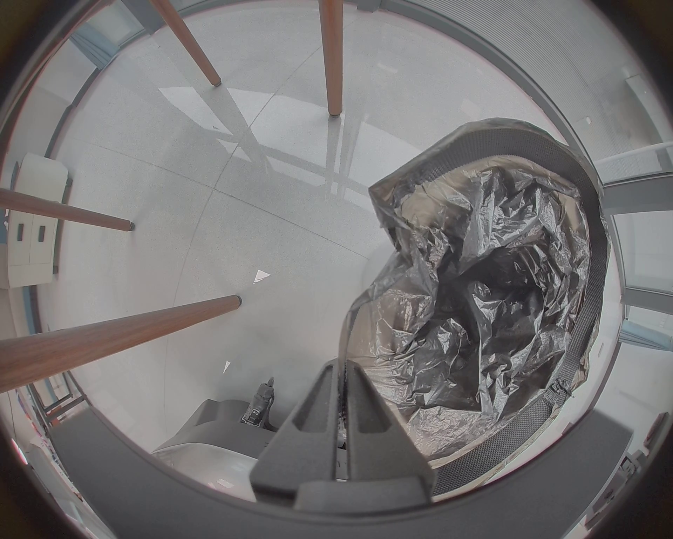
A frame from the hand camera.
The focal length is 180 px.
Q1. Depth reading at pixel (233,360)? In cm, please. Round it.
A1. 33 centimetres.

Q2. Need depth of pixel (443,116) from the camera. In cm, please. Round it.
A2. 31 centimetres.

Q3. Estimate the distance from the camera to pixel (324,199). In cm, please. Round it.
A3. 32 centimetres.

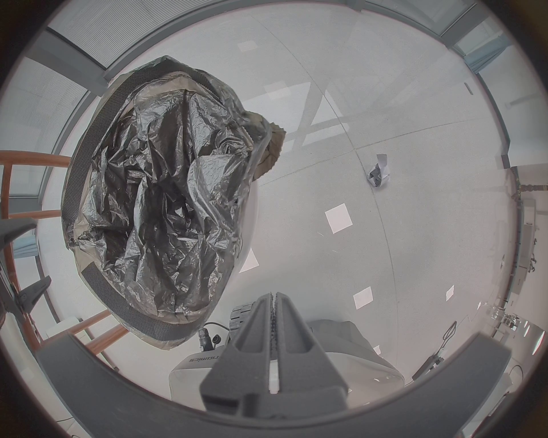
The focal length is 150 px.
Q4. Depth reading at pixel (350,287)? In cm, please. Round it.
A4. 35 centimetres.

Q5. Need depth of pixel (273,233) from the camera. In cm, please. Round it.
A5. 35 centimetres.

Q6. Estimate the distance from the camera to pixel (392,256). In cm, please. Round it.
A6. 35 centimetres.

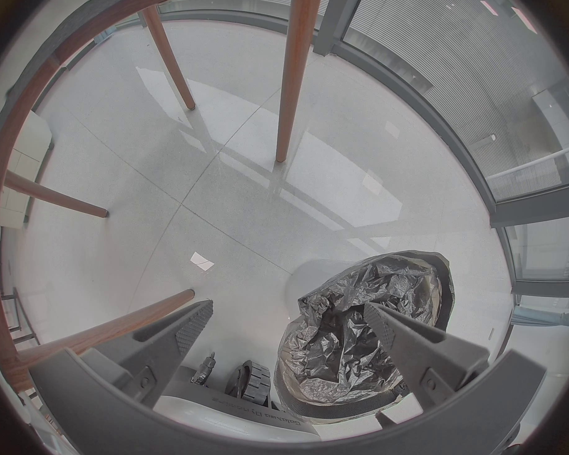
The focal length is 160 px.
Q7. Depth reading at pixel (414,152)? In cm, please. Round it.
A7. 51 centimetres.

Q8. Need depth of pixel (410,143) from the camera. In cm, please. Round it.
A8. 51 centimetres.

Q9. Estimate the distance from the camera to pixel (183,131). In cm, please. Round it.
A9. 39 centimetres.

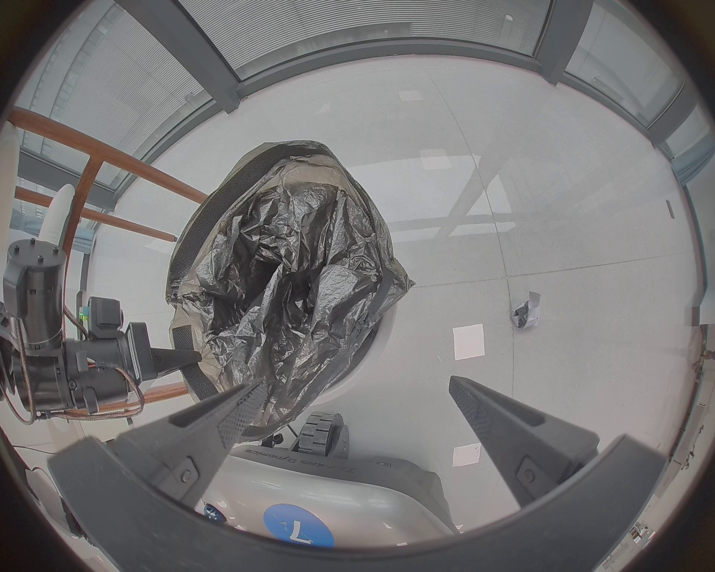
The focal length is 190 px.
Q10. Depth reading at pixel (247,268)? In cm, please. Round it.
A10. 19 centimetres.

Q11. Need depth of pixel (424,337) from the camera. In cm, please. Round it.
A11. 37 centimetres.

Q12. Estimate the distance from the camera to pixel (365,147). In cm, please. Round it.
A12. 43 centimetres.

